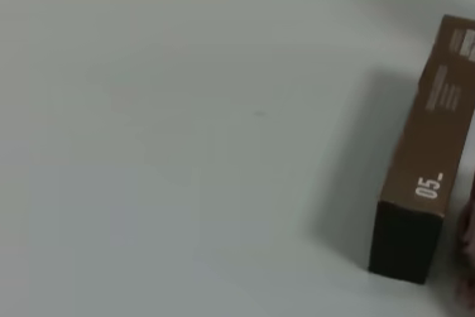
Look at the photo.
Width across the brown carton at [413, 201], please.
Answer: roughly 3.1 centimeters
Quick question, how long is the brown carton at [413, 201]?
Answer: roughly 15.7 centimeters
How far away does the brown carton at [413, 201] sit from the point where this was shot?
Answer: roughly 37.2 centimeters
